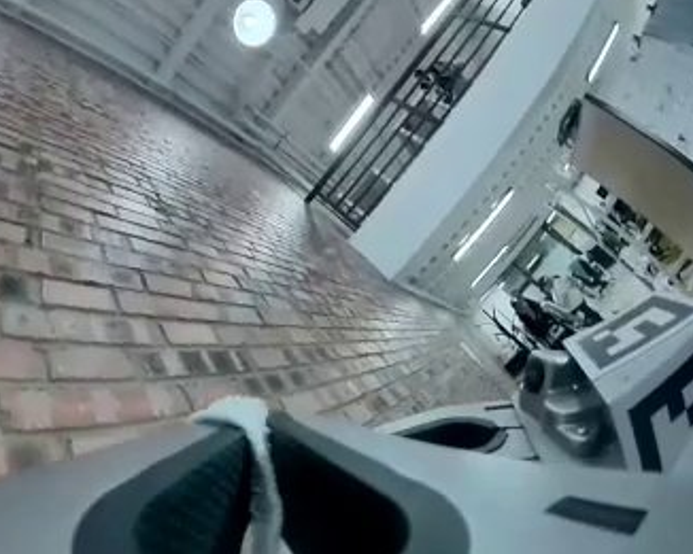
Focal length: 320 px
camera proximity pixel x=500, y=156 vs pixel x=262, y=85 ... pixel x=500, y=156
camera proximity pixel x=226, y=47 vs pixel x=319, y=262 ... pixel x=319, y=262
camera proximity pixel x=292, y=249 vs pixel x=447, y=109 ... pixel x=292, y=249
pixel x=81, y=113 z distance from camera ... 2.9 feet
